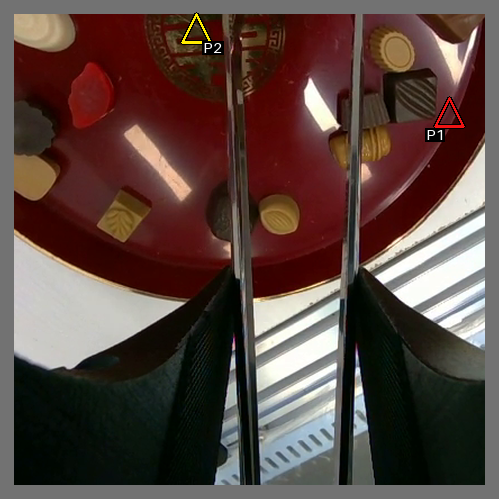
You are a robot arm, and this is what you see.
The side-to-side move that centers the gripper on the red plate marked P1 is 8.7 centimetres right.
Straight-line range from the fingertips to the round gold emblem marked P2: 14.7 centimetres.
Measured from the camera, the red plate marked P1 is 25.0 centimetres away.
